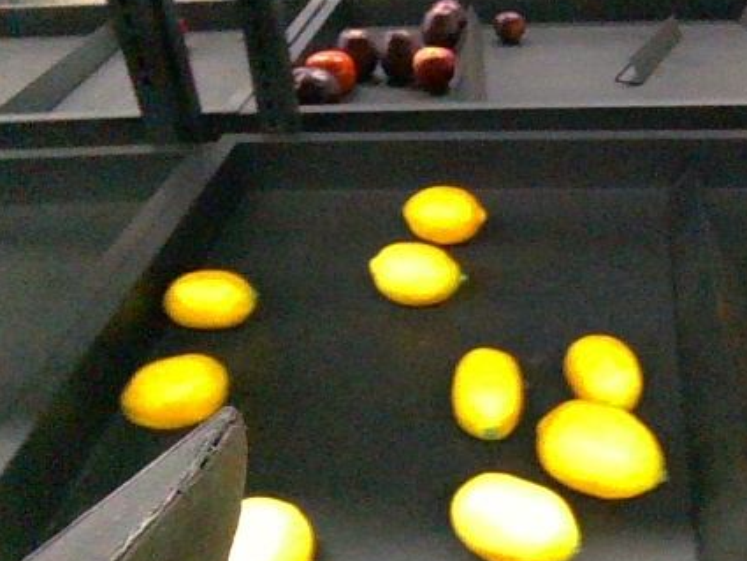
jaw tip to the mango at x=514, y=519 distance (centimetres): 38.6
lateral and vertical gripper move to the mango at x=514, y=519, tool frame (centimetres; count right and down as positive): 1.7, 29.8
